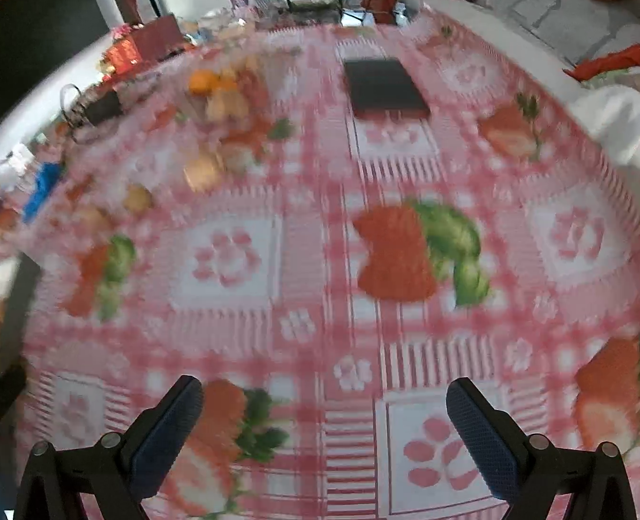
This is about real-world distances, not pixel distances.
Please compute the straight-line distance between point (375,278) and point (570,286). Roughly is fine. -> Around 0.14 m.
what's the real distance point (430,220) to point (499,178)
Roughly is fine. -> Around 0.08 m.
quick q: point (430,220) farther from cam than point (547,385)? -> Yep.
